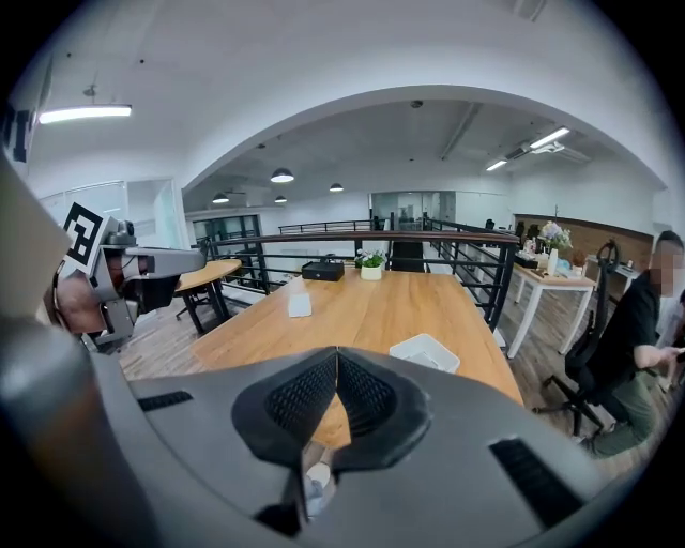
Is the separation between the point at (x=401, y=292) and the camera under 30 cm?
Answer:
No.
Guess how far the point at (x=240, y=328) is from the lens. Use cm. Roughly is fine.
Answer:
The z-distance from the camera to the point at (x=240, y=328) is 55 cm.
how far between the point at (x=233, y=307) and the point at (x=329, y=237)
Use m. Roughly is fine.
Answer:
The 3D distance between the point at (x=233, y=307) and the point at (x=329, y=237) comes to 1.86 m.
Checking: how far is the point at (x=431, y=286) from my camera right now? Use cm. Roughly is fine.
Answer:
The z-distance from the camera to the point at (x=431, y=286) is 79 cm.
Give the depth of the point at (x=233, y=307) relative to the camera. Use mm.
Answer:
Seen from the camera, the point at (x=233, y=307) lies at a depth of 2145 mm.
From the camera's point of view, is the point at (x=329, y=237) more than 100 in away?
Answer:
No.
